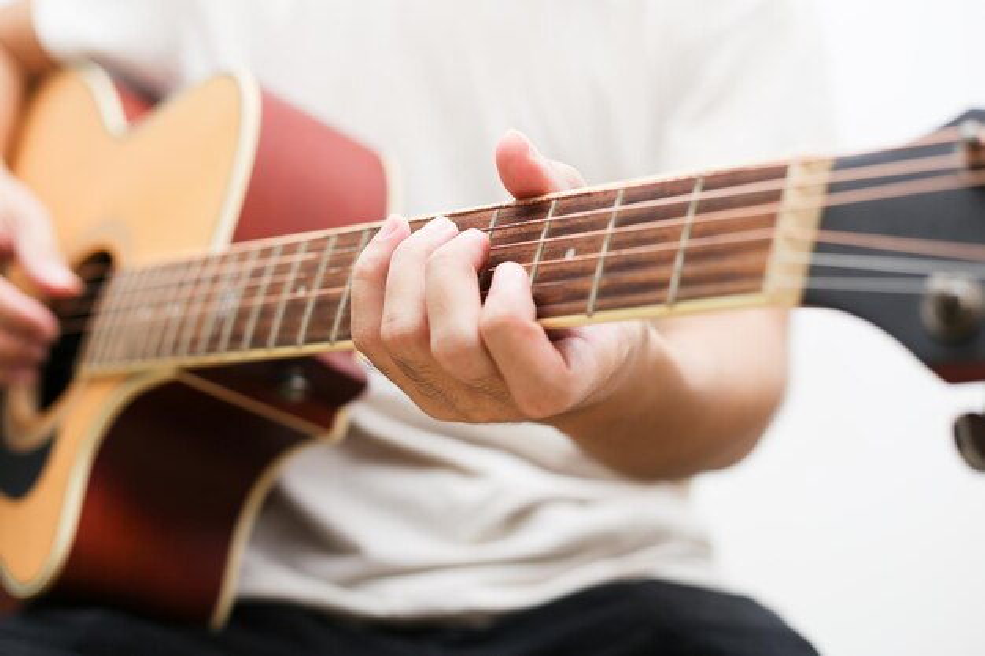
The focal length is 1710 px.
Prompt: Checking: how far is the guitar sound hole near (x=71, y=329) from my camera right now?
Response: about 102.4 cm

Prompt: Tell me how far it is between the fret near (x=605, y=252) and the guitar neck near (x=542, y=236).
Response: about 3.4 cm

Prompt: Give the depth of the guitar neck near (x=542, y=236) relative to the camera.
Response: about 67.9 cm

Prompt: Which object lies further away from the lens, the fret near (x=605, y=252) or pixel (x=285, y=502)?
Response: pixel (x=285, y=502)

